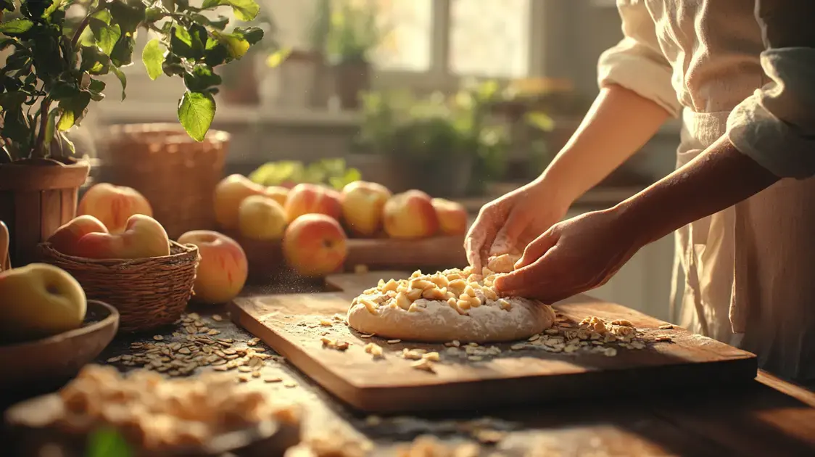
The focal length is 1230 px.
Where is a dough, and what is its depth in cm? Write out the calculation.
Location: (447, 310)
Opposite edges: (352, 307), (553, 313)
Size in the image = sqrt((553 - 352)^2 + (313 - 307)^2) = 201 px
Physical size: about 19.2 cm
Depth = focal length * physical size / size in the image = 1230 * 19.2 / 201 = 117.5 cm
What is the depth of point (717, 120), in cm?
124.6
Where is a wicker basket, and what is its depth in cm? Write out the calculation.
Location: (135, 284)
Opposite edges: (43, 260), (191, 292)
Size in the image = sqrt((191 - 43)^2 + (292 - 260)^2) = 151 px
Physical size: about 14.5 cm
Depth = focal length * physical size / size in the image = 1230 * 14.5 / 151 = 118.1 cm
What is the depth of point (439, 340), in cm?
114.6
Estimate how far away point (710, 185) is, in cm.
107.4
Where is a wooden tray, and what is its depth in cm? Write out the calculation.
Location: (483, 373)
Opposite edges: (235, 320), (753, 373)
Size in the image = sqrt((753 - 235)^2 + (373 - 320)^2) = 521 px
Physical size: about 45.8 cm
Depth = focal length * physical size / size in the image = 1230 * 45.8 / 521 = 108.1 cm
